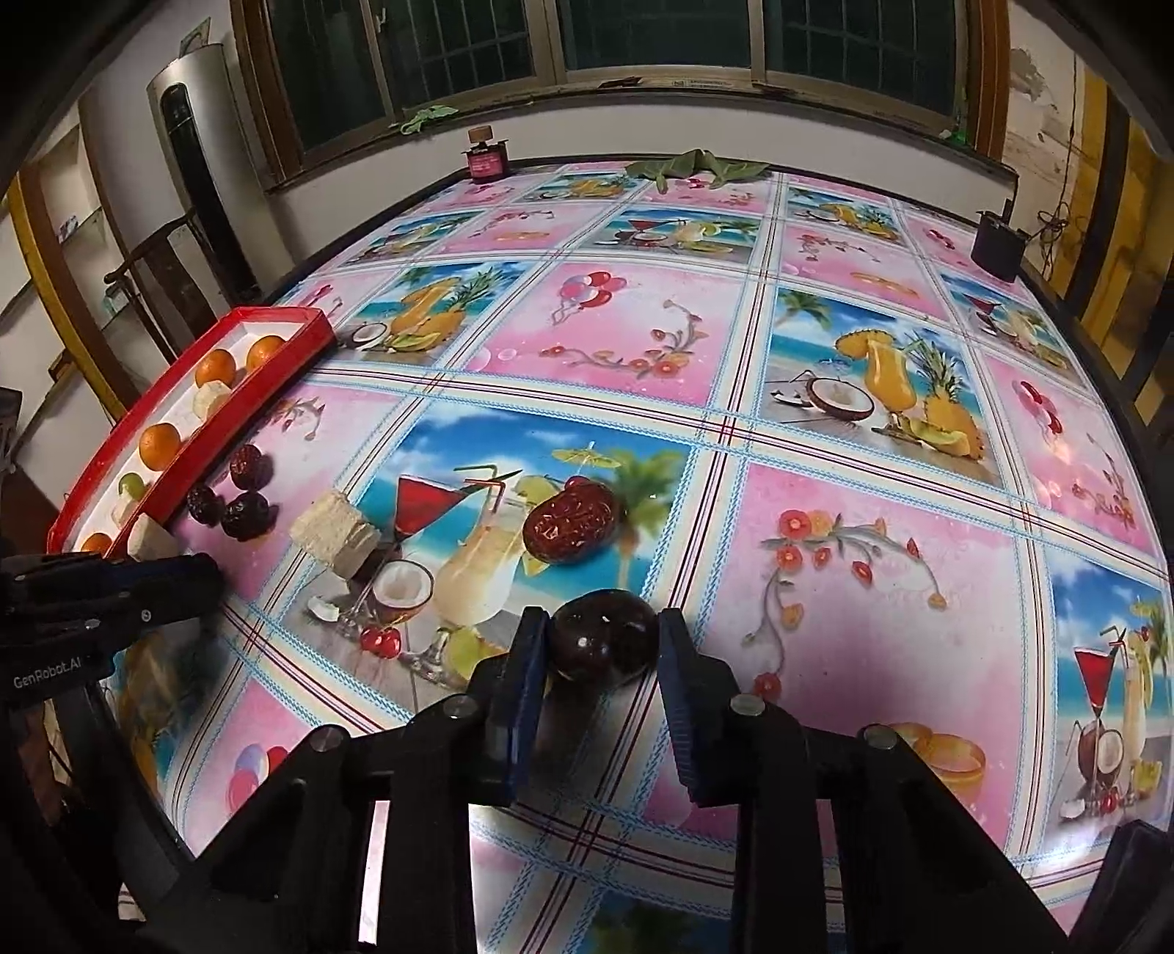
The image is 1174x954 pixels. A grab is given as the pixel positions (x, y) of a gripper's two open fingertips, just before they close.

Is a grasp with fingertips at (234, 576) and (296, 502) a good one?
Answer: No

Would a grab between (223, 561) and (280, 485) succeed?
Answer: Yes

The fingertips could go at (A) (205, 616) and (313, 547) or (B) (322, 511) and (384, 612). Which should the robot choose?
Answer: B

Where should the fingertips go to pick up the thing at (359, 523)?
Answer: [[308, 622], [396, 487]]

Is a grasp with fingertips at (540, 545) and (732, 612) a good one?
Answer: No

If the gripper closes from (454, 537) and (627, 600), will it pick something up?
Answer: No

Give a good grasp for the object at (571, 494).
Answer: [[541, 496], [613, 580]]

